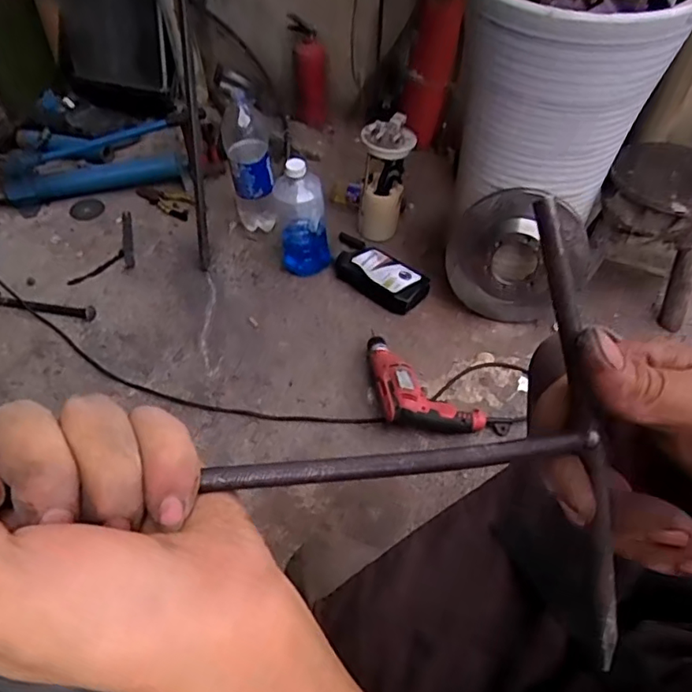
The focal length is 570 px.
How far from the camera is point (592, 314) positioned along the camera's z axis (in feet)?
4.165

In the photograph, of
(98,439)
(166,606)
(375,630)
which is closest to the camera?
(166,606)

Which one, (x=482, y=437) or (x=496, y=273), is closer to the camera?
(x=482, y=437)

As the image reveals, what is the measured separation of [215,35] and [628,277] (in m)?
1.347

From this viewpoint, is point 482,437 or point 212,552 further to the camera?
point 482,437

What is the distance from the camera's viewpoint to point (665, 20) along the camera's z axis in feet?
2.885

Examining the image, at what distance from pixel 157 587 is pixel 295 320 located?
114.5cm

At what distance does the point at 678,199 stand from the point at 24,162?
5.046ft

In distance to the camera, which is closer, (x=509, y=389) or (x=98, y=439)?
(x=98, y=439)

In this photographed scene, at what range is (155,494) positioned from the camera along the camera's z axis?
17.2cm

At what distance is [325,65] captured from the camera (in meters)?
1.693

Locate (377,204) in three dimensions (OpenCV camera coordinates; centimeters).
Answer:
(7.7, -33.3, 140.7)

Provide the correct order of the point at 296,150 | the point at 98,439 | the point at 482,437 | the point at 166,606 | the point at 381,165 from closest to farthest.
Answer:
the point at 166,606 < the point at 98,439 < the point at 482,437 < the point at 381,165 < the point at 296,150

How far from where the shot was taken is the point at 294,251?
134.8 centimetres

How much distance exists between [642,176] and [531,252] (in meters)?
0.255

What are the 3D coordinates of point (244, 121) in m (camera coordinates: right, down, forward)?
(-0.219, -0.478, 1.283)

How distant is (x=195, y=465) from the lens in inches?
7.00

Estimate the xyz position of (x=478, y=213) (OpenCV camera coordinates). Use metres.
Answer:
(0.267, -0.260, 1.178)

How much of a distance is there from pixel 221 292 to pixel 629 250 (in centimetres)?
90.6

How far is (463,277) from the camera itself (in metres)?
1.263

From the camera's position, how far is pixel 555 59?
0.937 meters

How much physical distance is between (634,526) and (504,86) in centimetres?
97.5

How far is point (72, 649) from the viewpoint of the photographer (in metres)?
0.136
